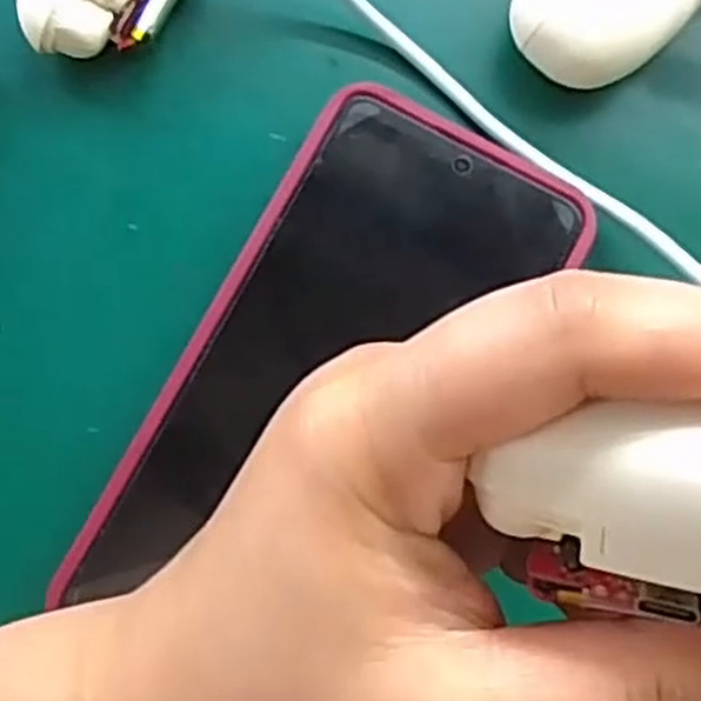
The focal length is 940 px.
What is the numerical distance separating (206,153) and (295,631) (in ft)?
0.530

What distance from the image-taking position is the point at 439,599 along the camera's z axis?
14.7 centimetres

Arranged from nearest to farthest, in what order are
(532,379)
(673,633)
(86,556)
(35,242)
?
(532,379) → (673,633) → (86,556) → (35,242)

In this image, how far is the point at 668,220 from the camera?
0.891ft

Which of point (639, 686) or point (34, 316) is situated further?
point (34, 316)

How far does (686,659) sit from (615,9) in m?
0.172

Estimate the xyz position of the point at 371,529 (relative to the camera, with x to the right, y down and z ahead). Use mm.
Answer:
(3, 27, 140)

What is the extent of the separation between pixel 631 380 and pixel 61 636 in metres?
0.119

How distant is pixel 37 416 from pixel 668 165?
0.193 m

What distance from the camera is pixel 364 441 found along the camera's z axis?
137 mm

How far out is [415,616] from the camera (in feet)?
0.474

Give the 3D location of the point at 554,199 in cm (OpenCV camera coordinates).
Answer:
(5.4, -4.1, 25.2)

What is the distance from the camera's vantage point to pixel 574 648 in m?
0.146

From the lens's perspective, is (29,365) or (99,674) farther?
(29,365)

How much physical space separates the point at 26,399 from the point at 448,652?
0.510ft

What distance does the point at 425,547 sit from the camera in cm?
14.6

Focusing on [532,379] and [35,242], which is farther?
[35,242]

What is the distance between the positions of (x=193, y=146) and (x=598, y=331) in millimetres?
169

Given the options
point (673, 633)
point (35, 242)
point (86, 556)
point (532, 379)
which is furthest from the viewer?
point (35, 242)

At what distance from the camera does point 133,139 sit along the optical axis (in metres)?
0.266

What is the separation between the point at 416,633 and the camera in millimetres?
144

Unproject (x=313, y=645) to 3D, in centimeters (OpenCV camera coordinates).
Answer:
(-0.6, 4.4, 14.1)

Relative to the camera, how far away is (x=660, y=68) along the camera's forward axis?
0.915 feet
